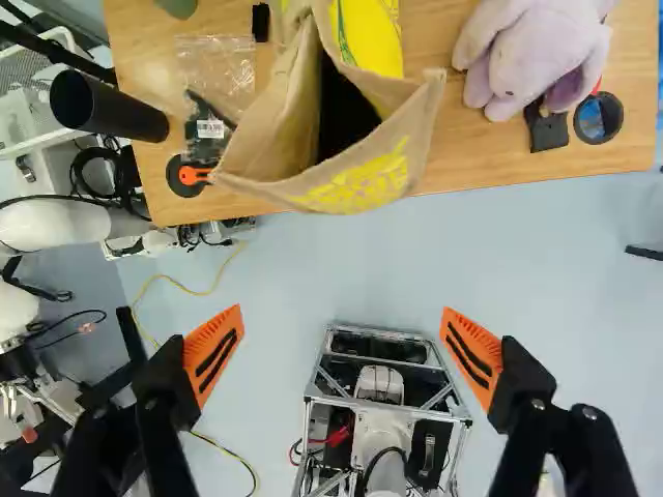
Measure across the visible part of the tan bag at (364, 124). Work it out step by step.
Physical size ≈ 18.3 cm
Edge pixels: (267, 87), (427, 148)
Size in pixels = sqrt((427 - 267)^2 + (148 - 87)^2) = 171 px
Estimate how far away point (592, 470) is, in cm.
7.9
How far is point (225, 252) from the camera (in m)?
1.343
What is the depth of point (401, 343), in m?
1.216
